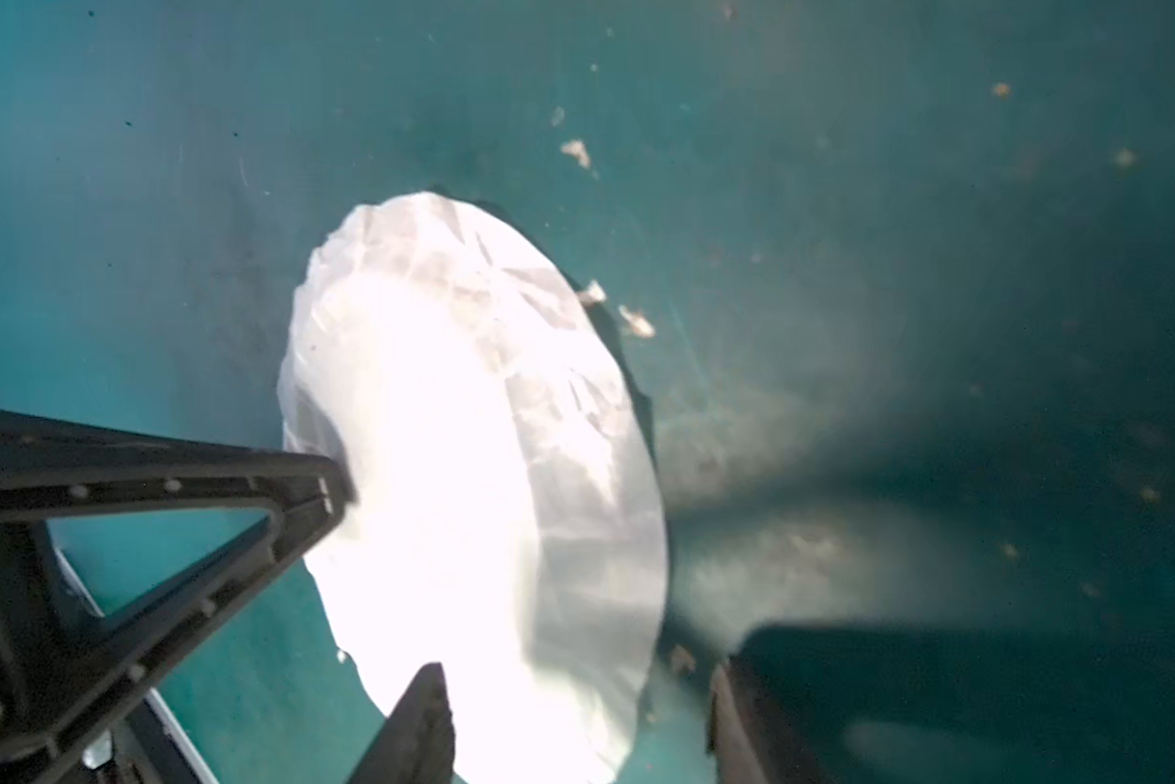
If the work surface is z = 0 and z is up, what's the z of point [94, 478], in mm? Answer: It's 47 mm up.
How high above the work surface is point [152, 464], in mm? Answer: It's 38 mm up.
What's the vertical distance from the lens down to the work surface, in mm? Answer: It's 85 mm up.
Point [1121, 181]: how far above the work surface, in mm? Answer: It's 0 mm up.
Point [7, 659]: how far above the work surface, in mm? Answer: Its height is 61 mm.
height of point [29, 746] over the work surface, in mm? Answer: Its height is 60 mm.
